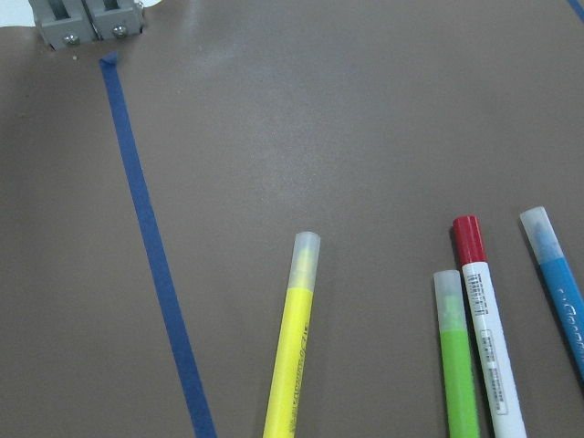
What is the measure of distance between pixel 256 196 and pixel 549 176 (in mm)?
210

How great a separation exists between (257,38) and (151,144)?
0.120 meters

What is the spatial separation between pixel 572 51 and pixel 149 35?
1.134ft

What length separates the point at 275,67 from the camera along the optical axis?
1.041 ft

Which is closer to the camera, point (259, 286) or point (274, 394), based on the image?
point (274, 394)

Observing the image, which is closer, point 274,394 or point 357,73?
point 274,394

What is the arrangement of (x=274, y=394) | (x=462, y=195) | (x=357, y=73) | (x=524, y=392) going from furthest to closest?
(x=357, y=73) > (x=462, y=195) > (x=524, y=392) > (x=274, y=394)

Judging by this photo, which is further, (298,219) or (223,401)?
(298,219)

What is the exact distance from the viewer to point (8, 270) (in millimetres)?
241

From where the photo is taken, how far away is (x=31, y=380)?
0.724 feet

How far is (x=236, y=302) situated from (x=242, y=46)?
19.5cm

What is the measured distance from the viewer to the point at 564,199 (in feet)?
0.974

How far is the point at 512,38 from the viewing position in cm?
35.4

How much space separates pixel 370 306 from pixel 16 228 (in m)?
0.215

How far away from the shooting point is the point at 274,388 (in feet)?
0.734

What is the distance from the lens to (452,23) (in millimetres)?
354

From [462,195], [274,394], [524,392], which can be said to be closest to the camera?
[274,394]

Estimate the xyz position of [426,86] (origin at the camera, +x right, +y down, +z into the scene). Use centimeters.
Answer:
(10.3, -10.3, 32.4)

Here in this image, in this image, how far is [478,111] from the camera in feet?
1.049

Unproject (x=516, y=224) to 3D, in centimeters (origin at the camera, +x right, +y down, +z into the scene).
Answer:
(15.1, 0.3, 28.5)

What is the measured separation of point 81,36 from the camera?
0.974 ft

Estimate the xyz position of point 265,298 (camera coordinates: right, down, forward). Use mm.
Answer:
(-15, 46, 250)

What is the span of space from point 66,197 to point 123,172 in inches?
1.47
